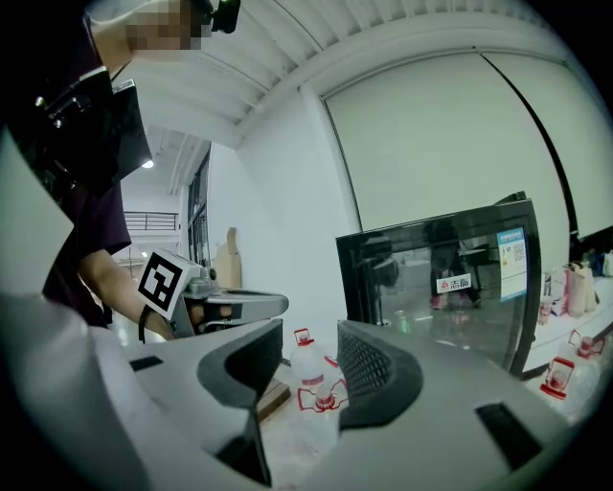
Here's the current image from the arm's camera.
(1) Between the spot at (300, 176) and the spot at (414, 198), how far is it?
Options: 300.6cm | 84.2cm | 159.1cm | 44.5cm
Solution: 84.2cm
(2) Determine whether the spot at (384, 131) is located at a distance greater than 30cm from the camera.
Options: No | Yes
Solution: Yes
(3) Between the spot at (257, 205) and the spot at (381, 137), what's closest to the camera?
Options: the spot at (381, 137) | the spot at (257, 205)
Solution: the spot at (381, 137)
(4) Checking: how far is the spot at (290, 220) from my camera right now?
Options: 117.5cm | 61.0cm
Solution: 117.5cm
